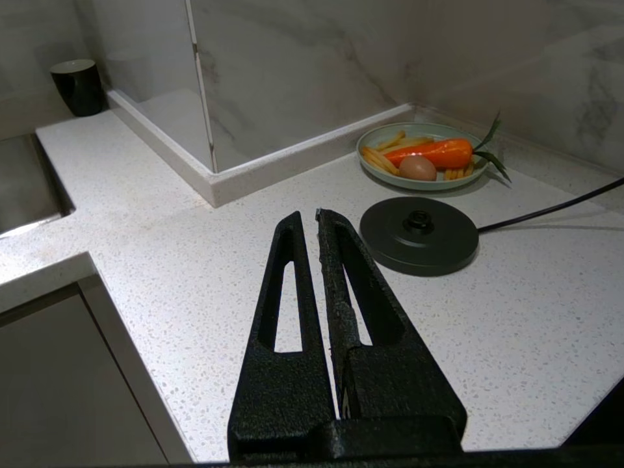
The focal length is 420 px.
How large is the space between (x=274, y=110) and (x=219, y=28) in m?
0.136

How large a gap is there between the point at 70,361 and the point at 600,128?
0.787 m

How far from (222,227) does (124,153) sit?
11.77 inches

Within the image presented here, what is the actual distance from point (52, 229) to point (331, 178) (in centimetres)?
39.7

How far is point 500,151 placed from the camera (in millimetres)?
664

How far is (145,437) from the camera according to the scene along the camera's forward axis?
758mm

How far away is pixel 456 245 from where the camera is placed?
1.598 ft

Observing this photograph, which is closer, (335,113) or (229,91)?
(229,91)

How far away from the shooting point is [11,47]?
31.65 inches

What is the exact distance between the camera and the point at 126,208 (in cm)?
57.9

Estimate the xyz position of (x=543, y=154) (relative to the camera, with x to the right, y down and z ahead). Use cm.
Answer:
(32.9, -11.4, 62.0)

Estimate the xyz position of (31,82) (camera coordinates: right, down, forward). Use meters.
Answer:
(-0.602, -0.326, 0.855)

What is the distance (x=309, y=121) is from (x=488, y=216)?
28.4cm

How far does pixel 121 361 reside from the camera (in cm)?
63.7

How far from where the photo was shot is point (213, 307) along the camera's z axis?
1.429 feet

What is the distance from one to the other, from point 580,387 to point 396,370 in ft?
1.228

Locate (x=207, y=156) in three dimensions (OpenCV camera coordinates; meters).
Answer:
(-0.145, -0.106, 0.568)

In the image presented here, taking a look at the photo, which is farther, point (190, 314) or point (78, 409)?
point (78, 409)

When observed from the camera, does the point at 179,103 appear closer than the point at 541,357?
No

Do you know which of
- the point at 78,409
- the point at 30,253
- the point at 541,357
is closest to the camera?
the point at 541,357

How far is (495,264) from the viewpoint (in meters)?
0.487

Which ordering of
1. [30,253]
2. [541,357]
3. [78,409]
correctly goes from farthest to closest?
[78,409], [30,253], [541,357]

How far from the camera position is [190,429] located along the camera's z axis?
1.092ft
